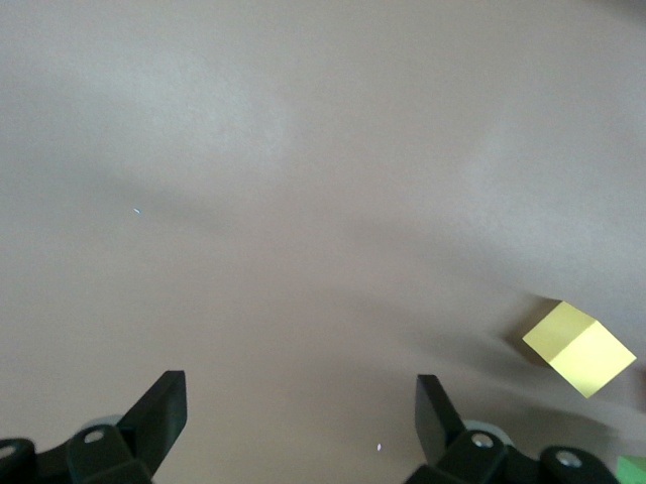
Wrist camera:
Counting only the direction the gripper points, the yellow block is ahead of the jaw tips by 8.8 inches.
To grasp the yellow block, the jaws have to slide right.
